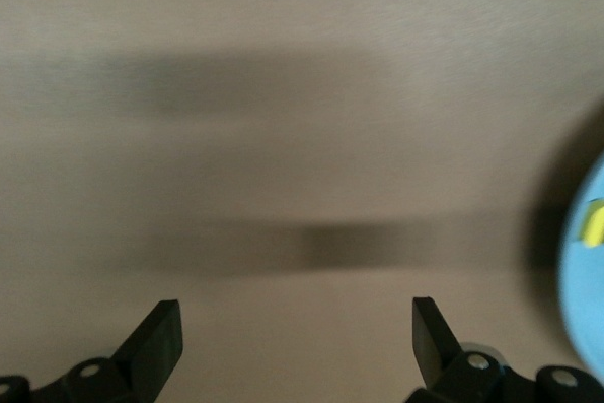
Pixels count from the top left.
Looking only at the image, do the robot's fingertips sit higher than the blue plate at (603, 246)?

no

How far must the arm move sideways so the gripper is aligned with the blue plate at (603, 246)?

right 15.8 centimeters

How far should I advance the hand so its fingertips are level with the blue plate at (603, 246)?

4.0 centimeters

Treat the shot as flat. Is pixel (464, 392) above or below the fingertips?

below

